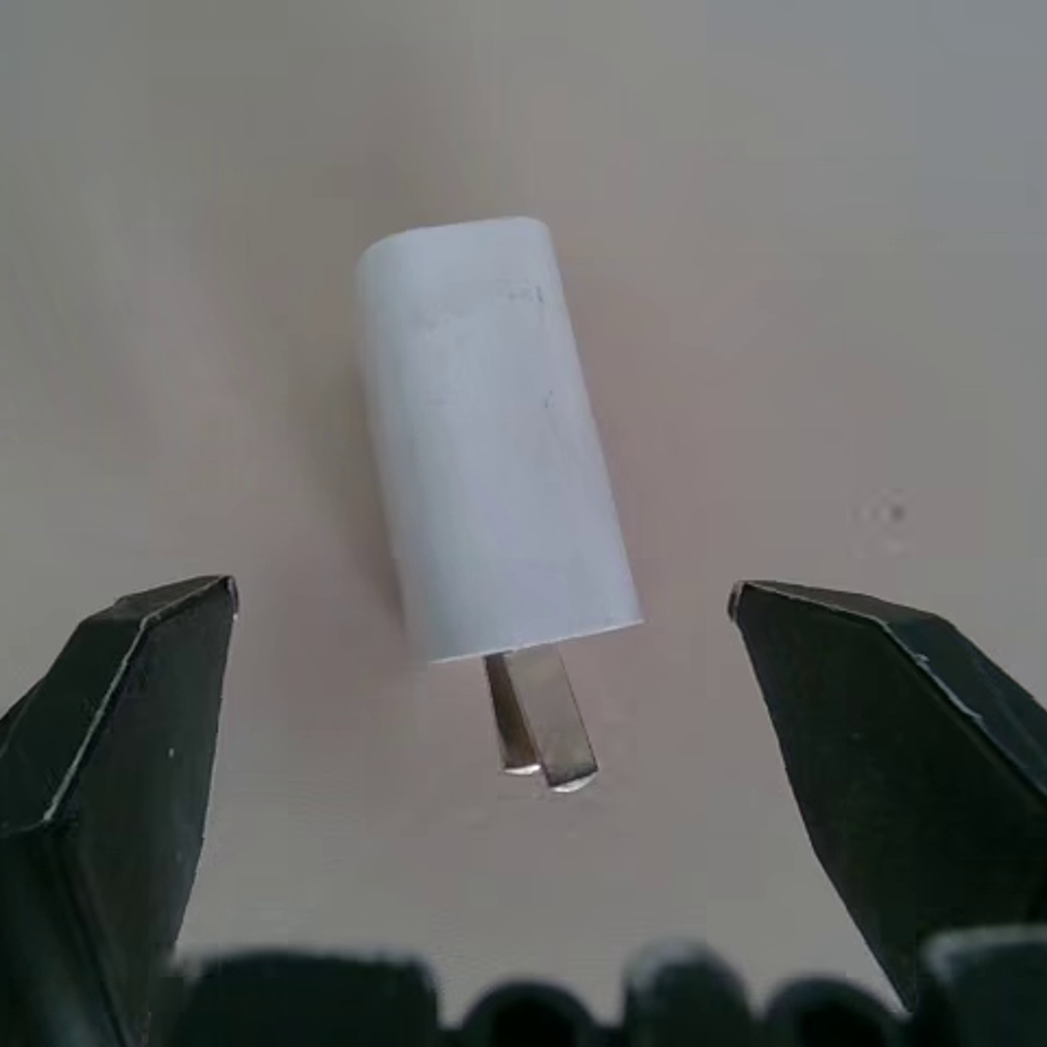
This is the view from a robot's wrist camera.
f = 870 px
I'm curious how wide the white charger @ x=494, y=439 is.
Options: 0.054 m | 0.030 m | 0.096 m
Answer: 0.030 m
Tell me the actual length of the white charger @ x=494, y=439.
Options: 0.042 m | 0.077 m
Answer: 0.077 m
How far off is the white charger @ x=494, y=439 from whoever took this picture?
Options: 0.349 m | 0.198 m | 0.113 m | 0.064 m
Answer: 0.113 m
